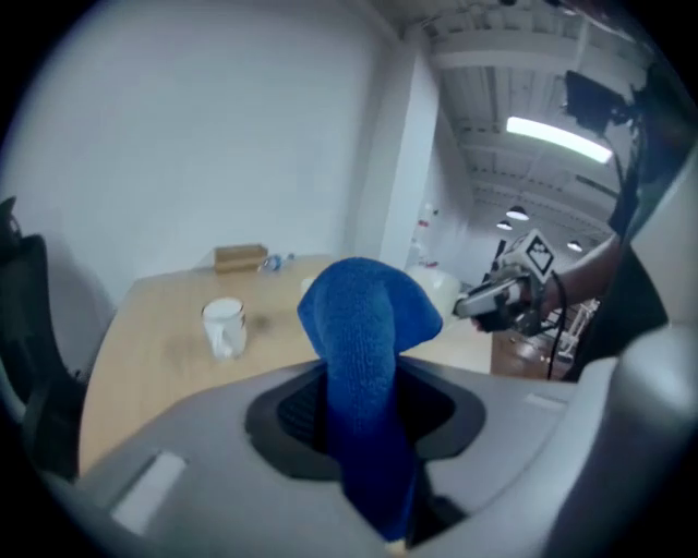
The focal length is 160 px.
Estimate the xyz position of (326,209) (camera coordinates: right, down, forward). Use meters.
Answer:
(-0.168, -0.418, 0.955)

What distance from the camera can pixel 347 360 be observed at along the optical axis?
0.082m

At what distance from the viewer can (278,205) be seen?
0.741 m

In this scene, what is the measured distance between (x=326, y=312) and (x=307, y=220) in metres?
0.905

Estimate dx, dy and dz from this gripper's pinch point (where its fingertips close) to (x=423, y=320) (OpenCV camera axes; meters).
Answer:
(0.038, -0.025, -0.009)

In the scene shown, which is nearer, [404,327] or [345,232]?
[404,327]

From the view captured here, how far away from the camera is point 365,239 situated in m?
1.169

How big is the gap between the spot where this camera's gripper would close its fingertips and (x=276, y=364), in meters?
0.257

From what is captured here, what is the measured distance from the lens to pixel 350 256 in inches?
49.77

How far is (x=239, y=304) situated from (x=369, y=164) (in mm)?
1200

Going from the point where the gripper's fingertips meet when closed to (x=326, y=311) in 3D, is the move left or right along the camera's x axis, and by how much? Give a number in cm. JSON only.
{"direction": "left", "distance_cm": 2.4}

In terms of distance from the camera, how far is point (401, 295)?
10.1 centimetres

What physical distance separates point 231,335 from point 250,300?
232mm

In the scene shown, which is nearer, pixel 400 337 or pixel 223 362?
pixel 400 337

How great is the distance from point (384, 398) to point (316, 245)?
99.6 cm

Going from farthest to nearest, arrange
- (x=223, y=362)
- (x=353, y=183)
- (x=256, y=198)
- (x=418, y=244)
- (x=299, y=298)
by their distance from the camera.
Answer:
(x=418, y=244) → (x=353, y=183) → (x=256, y=198) → (x=299, y=298) → (x=223, y=362)

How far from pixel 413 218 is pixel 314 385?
1.443m

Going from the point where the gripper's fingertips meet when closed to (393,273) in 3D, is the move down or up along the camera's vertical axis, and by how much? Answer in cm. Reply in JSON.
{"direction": "up", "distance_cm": 5.6}

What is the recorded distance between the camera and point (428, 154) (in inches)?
44.13

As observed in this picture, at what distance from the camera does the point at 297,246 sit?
2.978ft

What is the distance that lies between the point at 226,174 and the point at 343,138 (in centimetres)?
69.2

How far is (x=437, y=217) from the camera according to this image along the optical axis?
2402 millimetres

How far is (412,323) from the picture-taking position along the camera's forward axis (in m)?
0.101

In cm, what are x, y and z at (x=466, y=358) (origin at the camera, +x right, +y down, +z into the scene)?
(28.3, 20.3, 34.3)

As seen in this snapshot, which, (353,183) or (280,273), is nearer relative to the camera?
(280,273)

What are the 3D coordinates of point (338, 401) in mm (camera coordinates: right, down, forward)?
(-8, 68, 77)

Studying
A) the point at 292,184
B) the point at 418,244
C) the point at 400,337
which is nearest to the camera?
the point at 400,337
